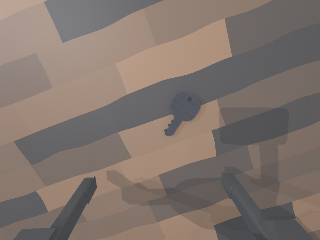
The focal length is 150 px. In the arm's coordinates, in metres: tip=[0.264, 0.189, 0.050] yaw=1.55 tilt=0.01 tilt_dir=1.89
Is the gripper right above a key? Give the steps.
Key: pixel (182, 110)
Spot straight below the gripper: (159, 166)
Gap right in the image ~ 0.022 m
Gap up in the image ~ 0.057 m
Image right, in the arm's axes = (cos(yaw), sin(yaw)) = (cos(1.55), sin(1.55)) = (0.021, 1.000)
Image up, in the arm's axes = (-sin(yaw), cos(yaw)) = (-1.000, 0.021)
Move = gap right * image right + gap up * image up = 0.022 * (0.021, 1.000) + 0.057 * (-1.000, 0.021) = (-0.057, 0.023) m
New position = tip + move = (0.264, 0.189) + (-0.057, 0.023) = (0.207, 0.212) m
Distance to move = sqrt((-0.057)**2 + 0.023**2) = 0.061 m
Lined up (within 0.02 m)? 0.061 >= 0.02, so no
